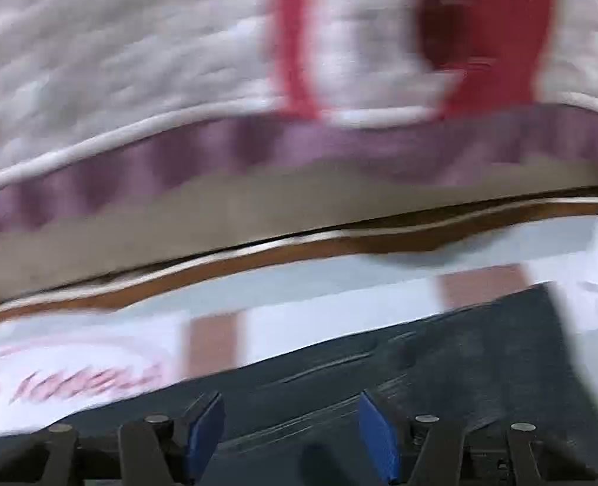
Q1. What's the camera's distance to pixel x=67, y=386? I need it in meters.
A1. About 0.290 m.

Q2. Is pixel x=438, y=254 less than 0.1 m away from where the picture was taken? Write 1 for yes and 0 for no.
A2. 0

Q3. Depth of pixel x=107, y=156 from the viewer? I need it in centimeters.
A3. About 27.8 cm.

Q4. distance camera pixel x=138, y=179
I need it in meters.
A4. About 0.295 m.

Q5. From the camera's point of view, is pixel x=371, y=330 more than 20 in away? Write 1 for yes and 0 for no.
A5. 0

